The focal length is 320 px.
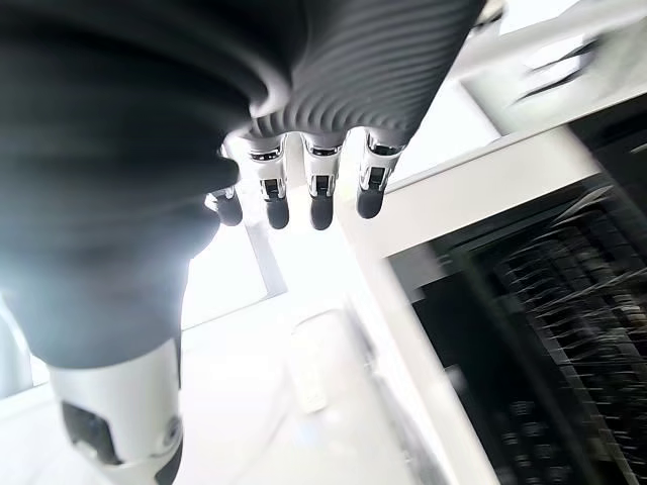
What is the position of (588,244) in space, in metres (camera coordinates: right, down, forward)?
(0.392, -0.021, 0.447)

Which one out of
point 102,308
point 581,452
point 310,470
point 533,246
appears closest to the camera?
point 102,308

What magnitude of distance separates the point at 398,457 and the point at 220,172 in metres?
0.955

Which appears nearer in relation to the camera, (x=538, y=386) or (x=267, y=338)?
(x=538, y=386)

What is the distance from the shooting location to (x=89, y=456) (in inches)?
2.42

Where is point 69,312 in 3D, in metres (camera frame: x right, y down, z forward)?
(-0.039, 0.009, 0.052)

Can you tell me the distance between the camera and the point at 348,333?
3.063 feet

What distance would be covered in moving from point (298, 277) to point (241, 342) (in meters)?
0.264

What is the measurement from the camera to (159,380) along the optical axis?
0.065 m

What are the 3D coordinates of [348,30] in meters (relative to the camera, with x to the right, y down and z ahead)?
(0.007, -0.041, 0.057)

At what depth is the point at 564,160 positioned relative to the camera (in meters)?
0.496

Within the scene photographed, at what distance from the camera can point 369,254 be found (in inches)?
17.37

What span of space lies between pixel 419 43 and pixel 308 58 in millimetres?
21

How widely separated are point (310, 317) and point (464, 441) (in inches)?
24.68

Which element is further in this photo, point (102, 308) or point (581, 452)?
point (581, 452)

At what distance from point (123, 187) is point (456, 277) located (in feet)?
1.546

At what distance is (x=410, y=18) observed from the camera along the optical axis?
5.7 centimetres

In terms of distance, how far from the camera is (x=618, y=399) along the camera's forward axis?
1.297 ft

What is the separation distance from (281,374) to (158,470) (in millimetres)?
901

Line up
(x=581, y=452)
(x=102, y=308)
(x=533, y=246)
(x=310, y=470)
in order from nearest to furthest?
(x=102, y=308)
(x=581, y=452)
(x=533, y=246)
(x=310, y=470)

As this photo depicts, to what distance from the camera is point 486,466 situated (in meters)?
0.348

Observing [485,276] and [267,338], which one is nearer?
[485,276]

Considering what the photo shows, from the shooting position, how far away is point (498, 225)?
47.4 cm
